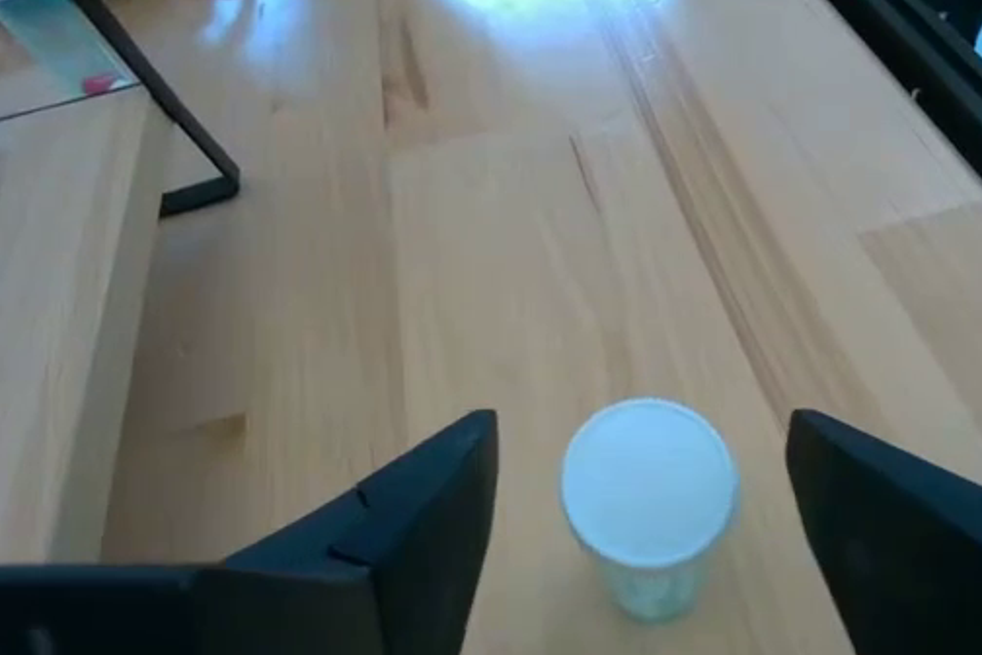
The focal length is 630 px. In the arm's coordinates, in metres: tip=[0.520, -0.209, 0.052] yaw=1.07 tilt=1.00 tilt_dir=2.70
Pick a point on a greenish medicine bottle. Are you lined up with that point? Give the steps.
Greenish medicine bottle: at (649, 501)
Spot straight below the gripper: (632, 441)
Error right in the picture ≈ 0.002 m
Error up in the picture ≈ -0.015 m
Picture right, in the arm's axes = (cos(yaw), sin(yaw)) = (cos(1.07), sin(1.07)) = (0.480, 0.877)
Picture up, in the arm's axes = (-sin(yaw), cos(yaw)) = (-0.877, 0.480)
Move = error right × picture right + error up × picture up = 0.002 × (0.480, 0.877) + (-0.015) × (-0.877, 0.480) = (0.014, -0.005) m
Target = tip + move = (0.520, -0.209) + (0.014, -0.005) = (0.534, -0.214) m
Distance to move = √(0.014² + (-0.005)²) = 0.015 m
Lined up (within 0.02 m)? 0.015 < 0.02, so yes
